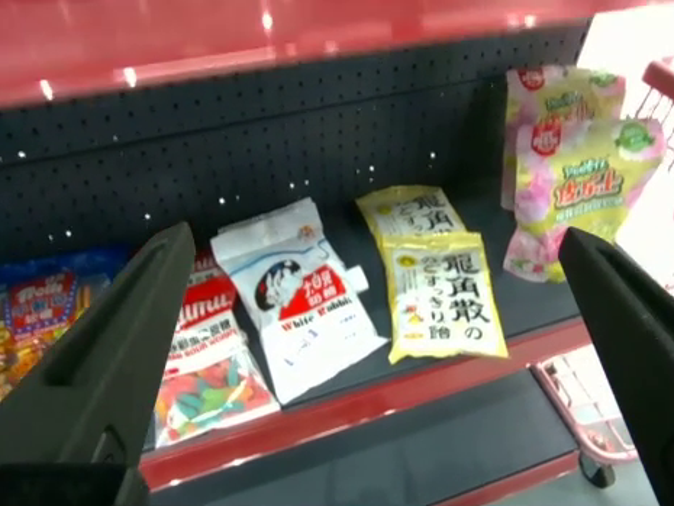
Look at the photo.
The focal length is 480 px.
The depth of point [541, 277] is 24.0 in.
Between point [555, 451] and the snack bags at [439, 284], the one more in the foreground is the snack bags at [439, 284].
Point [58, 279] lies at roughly 22.7 in from the camera.
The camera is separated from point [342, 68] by 22.5 in.
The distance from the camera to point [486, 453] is 33.4 in.
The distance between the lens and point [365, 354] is 20.9 in.
